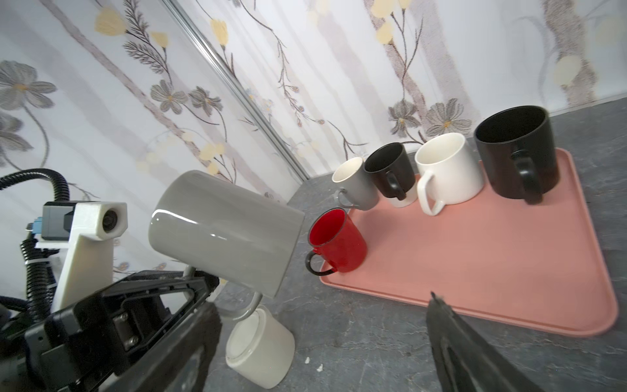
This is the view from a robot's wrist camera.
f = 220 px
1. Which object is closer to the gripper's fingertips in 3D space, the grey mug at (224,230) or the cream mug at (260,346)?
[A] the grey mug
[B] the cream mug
A
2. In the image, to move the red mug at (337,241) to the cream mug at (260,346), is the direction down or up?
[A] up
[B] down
B
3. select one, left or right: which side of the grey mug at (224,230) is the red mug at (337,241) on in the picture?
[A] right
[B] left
A
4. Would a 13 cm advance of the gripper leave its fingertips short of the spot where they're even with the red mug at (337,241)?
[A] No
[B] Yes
B
